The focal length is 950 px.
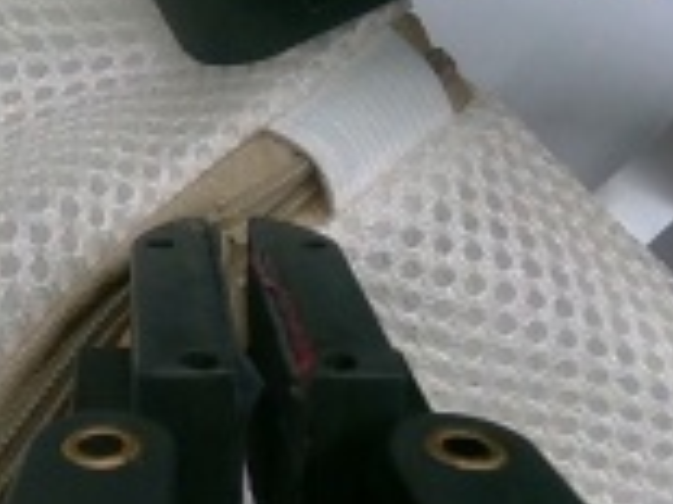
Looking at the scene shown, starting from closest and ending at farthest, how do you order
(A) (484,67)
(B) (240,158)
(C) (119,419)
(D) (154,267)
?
(C) (119,419)
(D) (154,267)
(B) (240,158)
(A) (484,67)

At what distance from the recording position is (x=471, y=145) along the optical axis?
146mm

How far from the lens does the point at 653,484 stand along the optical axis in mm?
125

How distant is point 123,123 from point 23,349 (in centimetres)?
4.7

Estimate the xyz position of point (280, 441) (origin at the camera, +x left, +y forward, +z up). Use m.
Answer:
(0.005, 0.081, -0.016)

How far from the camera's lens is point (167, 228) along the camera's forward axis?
10.2 cm

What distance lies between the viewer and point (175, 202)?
110 millimetres

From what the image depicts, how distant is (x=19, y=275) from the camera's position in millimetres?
96

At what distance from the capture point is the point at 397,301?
4.77 inches

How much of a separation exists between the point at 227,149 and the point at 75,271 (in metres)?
0.03

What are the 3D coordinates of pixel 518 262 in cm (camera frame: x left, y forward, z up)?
(-2.3, 13.0, -0.1)

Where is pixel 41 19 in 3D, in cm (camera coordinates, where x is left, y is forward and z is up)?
(4.4, 13.7, 3.5)

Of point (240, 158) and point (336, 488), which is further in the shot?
point (240, 158)

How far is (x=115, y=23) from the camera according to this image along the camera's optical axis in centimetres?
13.9

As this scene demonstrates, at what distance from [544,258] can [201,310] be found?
6.8 centimetres

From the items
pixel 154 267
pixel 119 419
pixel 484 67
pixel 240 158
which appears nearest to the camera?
pixel 119 419

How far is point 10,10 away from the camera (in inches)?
5.32

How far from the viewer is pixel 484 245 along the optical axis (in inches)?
5.01

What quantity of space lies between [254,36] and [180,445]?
0.225ft

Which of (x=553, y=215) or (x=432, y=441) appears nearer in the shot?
(x=432, y=441)

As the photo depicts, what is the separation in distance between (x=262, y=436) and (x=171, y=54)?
0.246 ft

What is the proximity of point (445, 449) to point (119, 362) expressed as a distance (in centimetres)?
3.2

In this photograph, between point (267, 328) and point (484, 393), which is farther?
point (484, 393)
